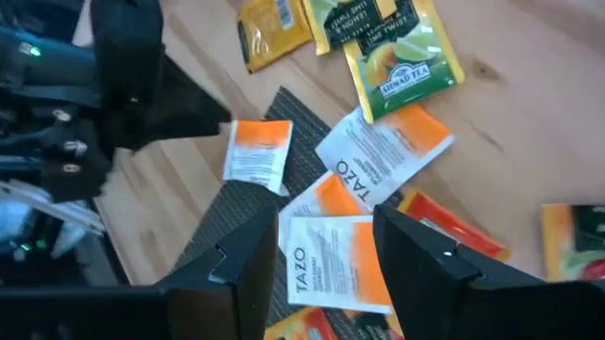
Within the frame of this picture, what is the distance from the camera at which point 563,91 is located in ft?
0.536

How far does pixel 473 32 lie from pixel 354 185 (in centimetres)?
12.3

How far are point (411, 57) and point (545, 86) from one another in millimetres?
76

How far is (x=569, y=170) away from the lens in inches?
6.38

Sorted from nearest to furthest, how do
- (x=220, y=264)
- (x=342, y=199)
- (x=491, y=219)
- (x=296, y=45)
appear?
(x=220, y=264) < (x=491, y=219) < (x=342, y=199) < (x=296, y=45)

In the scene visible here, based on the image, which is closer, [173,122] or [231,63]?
[173,122]

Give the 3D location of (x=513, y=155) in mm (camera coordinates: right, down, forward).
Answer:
(119, -8, 176)

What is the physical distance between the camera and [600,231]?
0.152 metres

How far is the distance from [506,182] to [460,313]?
147 millimetres

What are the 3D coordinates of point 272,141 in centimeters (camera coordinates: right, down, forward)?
(-2.5, -2.4, 26.5)

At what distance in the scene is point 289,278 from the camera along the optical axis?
24.9 cm

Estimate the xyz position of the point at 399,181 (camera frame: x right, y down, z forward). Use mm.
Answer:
(65, 7, 209)

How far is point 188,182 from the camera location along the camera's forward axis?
34.9 cm

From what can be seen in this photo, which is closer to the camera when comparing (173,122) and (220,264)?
(220,264)

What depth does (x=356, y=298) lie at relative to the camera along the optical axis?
217 millimetres

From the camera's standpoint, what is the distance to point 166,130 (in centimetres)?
27.1

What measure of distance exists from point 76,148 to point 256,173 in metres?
0.126

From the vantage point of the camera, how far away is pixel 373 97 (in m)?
0.216

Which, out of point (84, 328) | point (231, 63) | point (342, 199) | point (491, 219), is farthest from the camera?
point (231, 63)

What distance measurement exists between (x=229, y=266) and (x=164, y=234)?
13.83 inches

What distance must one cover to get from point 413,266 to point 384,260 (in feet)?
0.060

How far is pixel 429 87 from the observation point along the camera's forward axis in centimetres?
19.3

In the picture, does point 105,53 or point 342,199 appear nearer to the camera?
point 105,53
